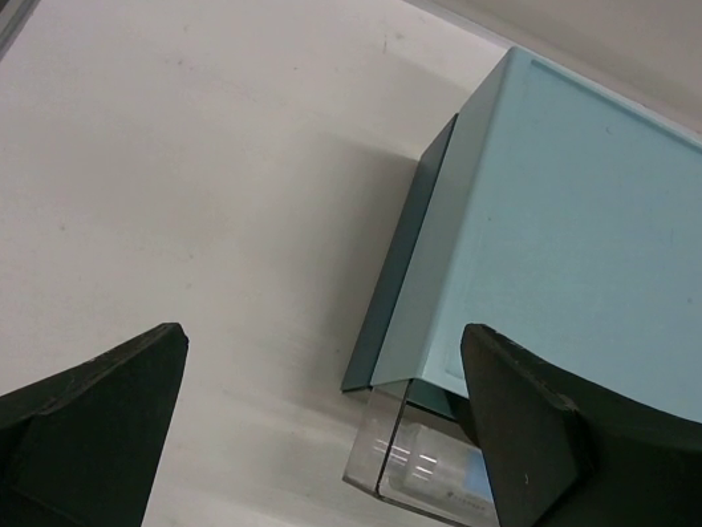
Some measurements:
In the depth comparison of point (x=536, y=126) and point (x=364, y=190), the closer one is point (x=536, y=126).
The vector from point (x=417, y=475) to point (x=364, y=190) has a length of 10.4 in.
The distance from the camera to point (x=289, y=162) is 18.2 in.
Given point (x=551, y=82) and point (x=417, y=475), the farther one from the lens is point (x=551, y=82).
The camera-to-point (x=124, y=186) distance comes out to 16.4 in.
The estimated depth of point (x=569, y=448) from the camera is 3.2 in.
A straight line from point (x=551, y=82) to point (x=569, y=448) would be 12.7 in long.
